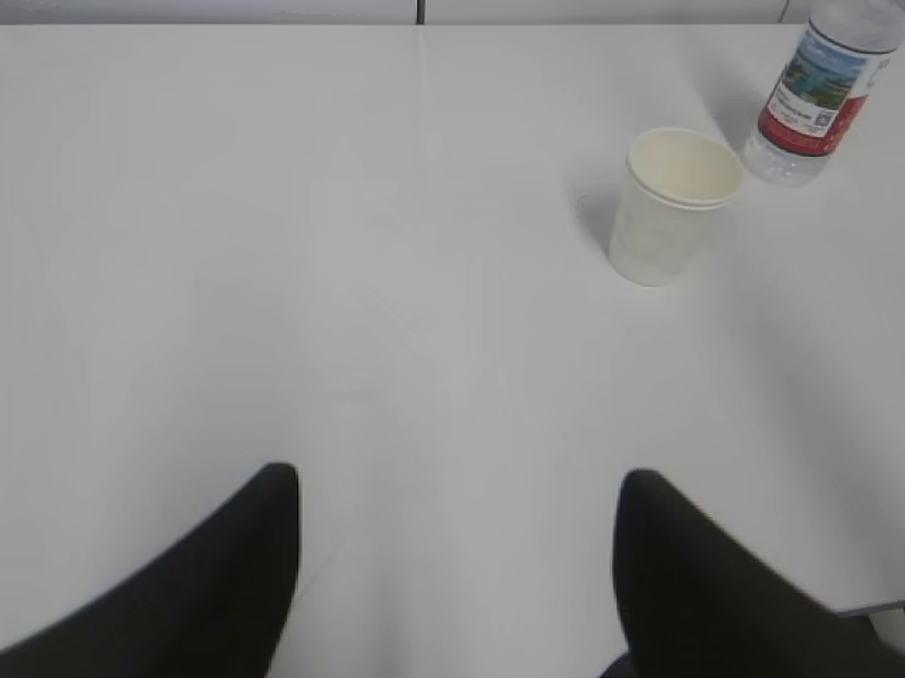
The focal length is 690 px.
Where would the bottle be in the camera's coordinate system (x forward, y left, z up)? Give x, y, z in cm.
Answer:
(46.1, -26.3, 18.4)
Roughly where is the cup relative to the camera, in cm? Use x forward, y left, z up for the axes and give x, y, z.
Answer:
(45.1, -14.9, 9.2)
